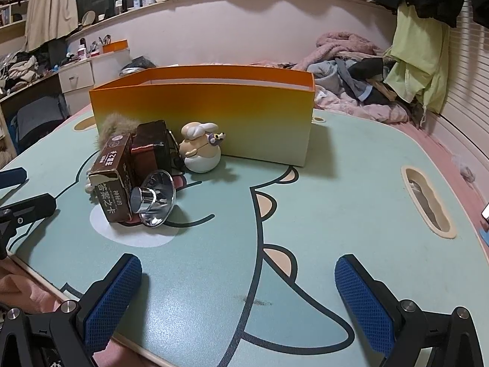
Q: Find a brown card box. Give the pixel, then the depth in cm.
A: <115, 184>, 12.9 cm
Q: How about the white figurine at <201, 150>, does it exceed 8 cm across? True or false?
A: false
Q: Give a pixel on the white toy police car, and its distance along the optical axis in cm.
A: There isn't a white toy police car in this view.
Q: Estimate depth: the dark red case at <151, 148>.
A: 15.4 cm
